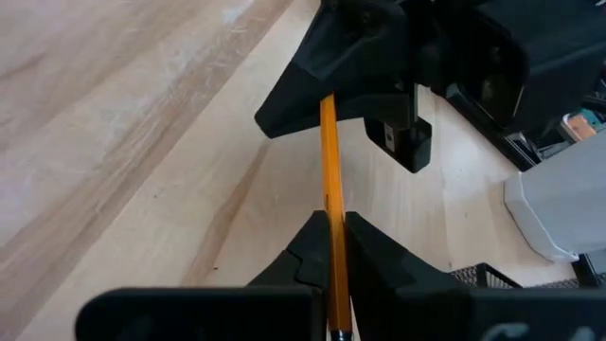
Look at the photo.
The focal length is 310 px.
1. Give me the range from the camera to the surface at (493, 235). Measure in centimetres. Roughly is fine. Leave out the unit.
34
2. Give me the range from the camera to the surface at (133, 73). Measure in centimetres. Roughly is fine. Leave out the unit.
17
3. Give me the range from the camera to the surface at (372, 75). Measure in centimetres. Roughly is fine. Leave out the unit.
15
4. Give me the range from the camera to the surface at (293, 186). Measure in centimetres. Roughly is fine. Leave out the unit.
20
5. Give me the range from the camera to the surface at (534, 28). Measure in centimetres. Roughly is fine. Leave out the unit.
11
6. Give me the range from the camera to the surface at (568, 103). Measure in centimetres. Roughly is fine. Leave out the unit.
13
